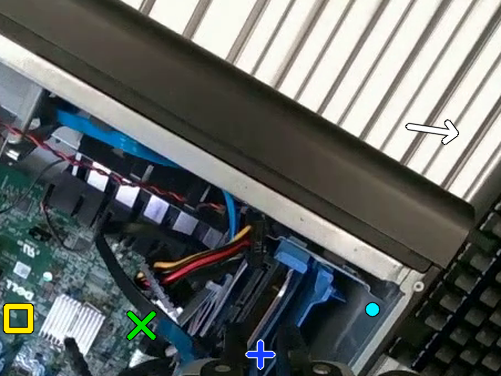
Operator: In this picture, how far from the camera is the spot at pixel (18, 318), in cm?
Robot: 37.0 cm
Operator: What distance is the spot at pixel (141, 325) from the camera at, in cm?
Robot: 36.8 cm
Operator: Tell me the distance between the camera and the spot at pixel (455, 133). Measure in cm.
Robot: 36.0 cm
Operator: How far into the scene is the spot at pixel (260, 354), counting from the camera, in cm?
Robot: 25.8 cm
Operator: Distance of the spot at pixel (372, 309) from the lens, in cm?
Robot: 23.6 cm
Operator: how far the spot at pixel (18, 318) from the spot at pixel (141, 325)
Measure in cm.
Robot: 11.2 cm
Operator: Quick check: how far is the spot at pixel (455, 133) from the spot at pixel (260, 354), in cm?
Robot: 23.7 cm
